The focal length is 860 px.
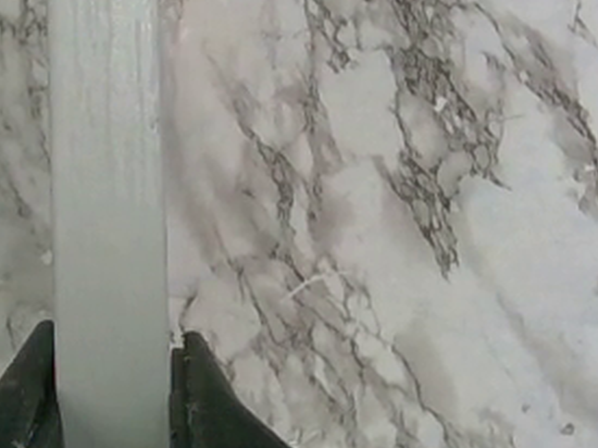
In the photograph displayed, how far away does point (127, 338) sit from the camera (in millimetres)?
110

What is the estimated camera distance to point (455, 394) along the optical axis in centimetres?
46.6

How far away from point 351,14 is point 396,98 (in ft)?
0.17

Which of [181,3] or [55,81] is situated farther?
[181,3]

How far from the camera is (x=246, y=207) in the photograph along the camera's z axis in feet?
1.48

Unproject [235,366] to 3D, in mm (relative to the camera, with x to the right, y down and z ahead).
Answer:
(-34, 75, 449)

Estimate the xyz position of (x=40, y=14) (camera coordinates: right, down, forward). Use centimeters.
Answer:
(-13.7, -11.1, 43.8)

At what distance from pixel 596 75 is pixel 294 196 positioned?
175 millimetres

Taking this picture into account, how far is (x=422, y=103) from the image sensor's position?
468 millimetres

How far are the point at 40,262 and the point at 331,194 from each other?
0.16 m

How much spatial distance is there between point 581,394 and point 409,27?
216 millimetres

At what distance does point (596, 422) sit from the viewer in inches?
18.81

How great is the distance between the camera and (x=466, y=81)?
1.548 feet

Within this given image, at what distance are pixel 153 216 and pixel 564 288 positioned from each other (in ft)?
1.31

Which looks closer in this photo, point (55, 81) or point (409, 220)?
point (55, 81)

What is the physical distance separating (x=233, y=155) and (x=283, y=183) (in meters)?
0.03

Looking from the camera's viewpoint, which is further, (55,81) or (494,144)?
(494,144)

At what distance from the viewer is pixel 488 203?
1.548 ft

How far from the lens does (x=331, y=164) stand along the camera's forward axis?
459 mm

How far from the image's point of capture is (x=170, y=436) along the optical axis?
0.11 m

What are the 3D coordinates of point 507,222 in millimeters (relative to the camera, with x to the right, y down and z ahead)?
(109, 0, 473)
